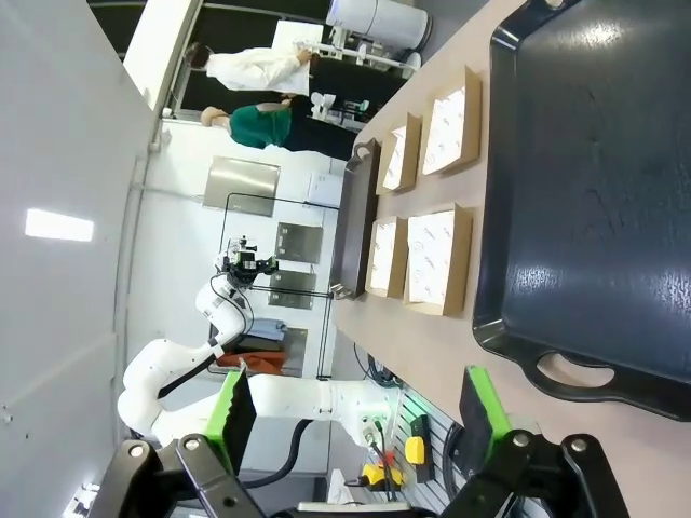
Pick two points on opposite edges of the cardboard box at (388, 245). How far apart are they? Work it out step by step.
True size ≈ 14.7 cm
Opposite edges: (383, 296), (392, 217)
Size in the image = √((392 - 383)² + (296 - 217)²) = 80 px
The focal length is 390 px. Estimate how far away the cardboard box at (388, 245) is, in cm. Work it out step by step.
Distance = focal length × true size / size in the image = 390 × 14.7 / 80 = 71.7 cm
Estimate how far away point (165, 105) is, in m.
3.831
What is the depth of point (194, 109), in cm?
399.0
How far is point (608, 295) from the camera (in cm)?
25.7
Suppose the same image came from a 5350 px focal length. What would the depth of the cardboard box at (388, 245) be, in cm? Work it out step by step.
Distance = focal length × true size / size in the image = 5350 × 14.7 / 80 = 983.1 cm
